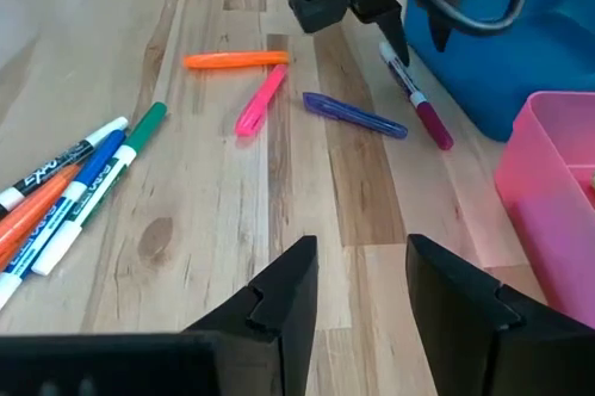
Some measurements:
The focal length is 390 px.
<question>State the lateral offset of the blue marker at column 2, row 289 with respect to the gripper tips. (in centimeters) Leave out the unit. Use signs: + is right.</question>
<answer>-17.4</answer>
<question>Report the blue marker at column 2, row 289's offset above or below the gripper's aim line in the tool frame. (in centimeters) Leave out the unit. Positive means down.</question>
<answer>6.1</answer>
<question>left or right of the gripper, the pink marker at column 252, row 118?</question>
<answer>left</answer>
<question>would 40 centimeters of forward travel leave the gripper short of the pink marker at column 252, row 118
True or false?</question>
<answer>False.</answer>
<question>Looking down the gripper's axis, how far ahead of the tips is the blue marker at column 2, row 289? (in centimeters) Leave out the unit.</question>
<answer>6.4</answer>
